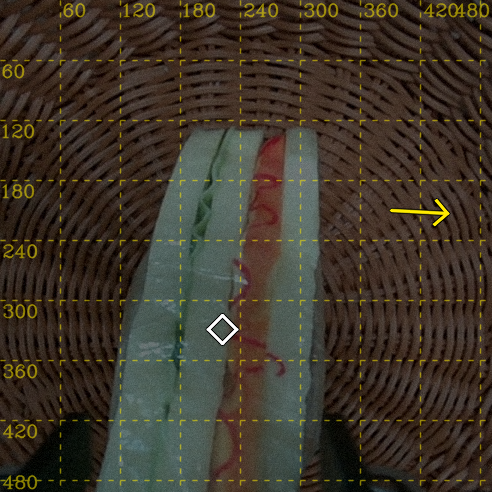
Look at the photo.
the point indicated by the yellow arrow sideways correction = 9.5 cm to the right
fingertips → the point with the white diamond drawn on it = 4.3 cm
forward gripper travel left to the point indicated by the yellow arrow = 5.1 cm
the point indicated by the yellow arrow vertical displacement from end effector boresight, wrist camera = 6.8 cm up
